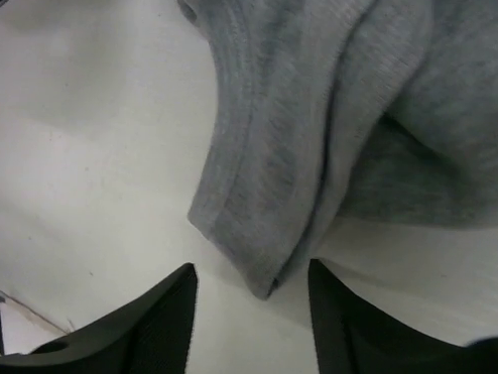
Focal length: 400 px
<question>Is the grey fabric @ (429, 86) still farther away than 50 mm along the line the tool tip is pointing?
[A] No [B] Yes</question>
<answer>A</answer>
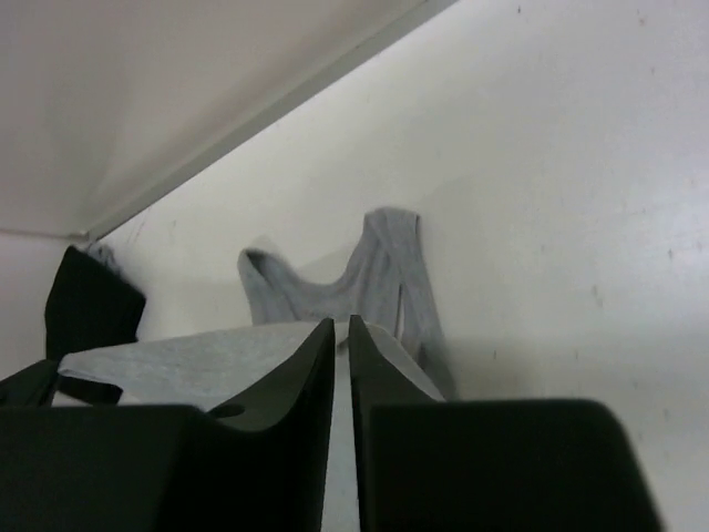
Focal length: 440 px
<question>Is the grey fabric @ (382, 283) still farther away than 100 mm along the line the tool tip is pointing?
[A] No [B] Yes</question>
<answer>B</answer>
